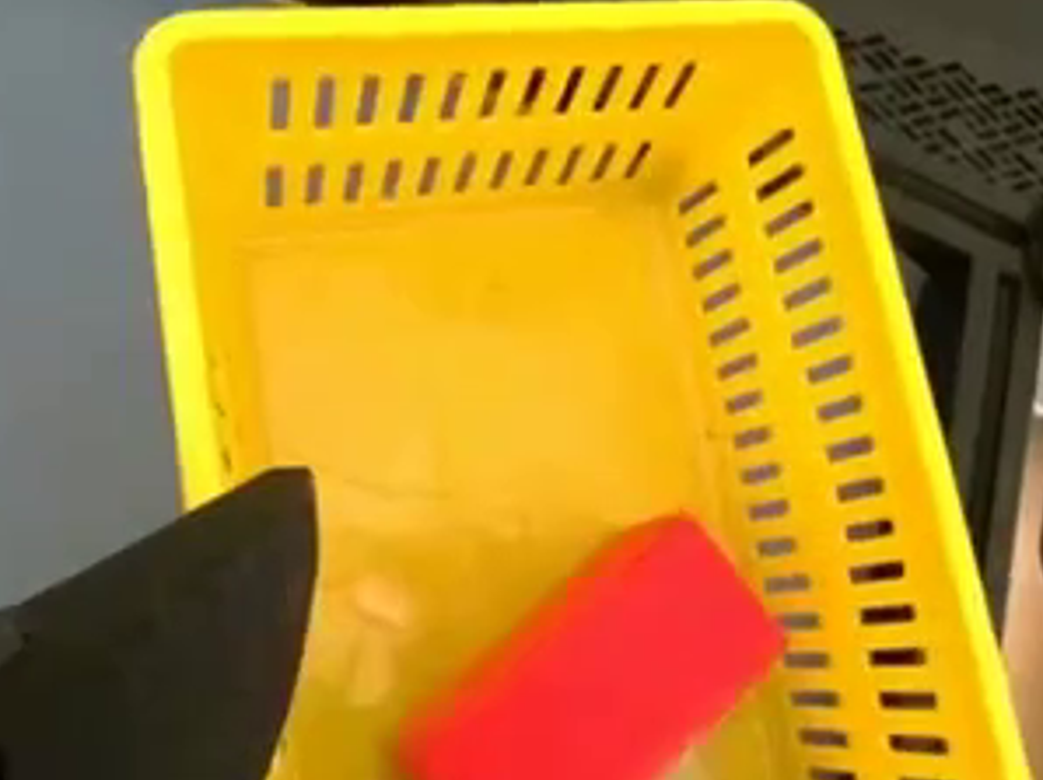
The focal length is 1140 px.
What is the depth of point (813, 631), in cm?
20.9
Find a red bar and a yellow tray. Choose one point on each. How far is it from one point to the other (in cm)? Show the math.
Red bar: pixel (593, 701), depth ~ 18.1 cm
Yellow tray: pixel (565, 459), depth ~ 21.8 cm
Offset in the image plane ~ 3.4 cm
Depth offset = 21.8 - 18.1 = 3.7 cm
Straight-line distance = sqrt(offset in the image plane**2 + depth offset**2) = sqrt(3.4**2 + 3.7**2) = 5.0 cm
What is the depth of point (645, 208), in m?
0.235
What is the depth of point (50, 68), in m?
0.211
